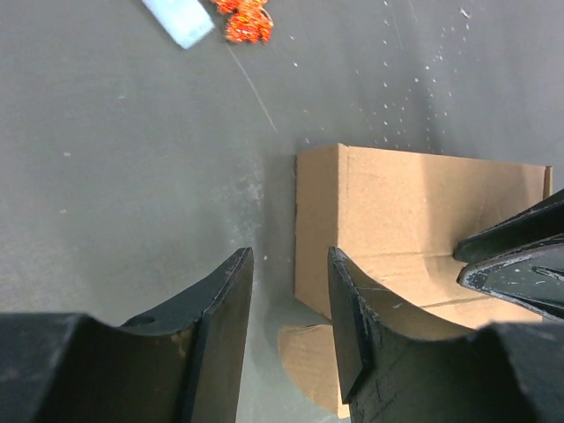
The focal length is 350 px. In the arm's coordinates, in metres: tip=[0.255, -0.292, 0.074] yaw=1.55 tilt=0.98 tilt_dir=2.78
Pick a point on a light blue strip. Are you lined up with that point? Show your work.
Light blue strip: at (185, 19)
Spot straight below the gripper: (243, 247)
Gap right in the image ≈ -0.037 m
Gap up in the image ≈ 0.119 m
Image right, in the arm's axes = (cos(yaw), sin(yaw)) = (cos(1.55), sin(1.55)) = (0.021, 1.000)
Image up, in the arm's axes = (-sin(yaw), cos(yaw)) = (-1.000, 0.021)
Move = gap right * image right + gap up * image up = -0.037 * (0.021, 1.000) + 0.119 * (-1.000, 0.021) = (-0.120, -0.035) m
Goal = tip + move = (0.255, -0.292) + (-0.120, -0.035) = (0.135, -0.327) m
Distance to move = sqrt((-0.120)^2 + (-0.035)^2) = 0.125 m
Lined up (within 0.02 m)? 0.125 >= 0.02, so no
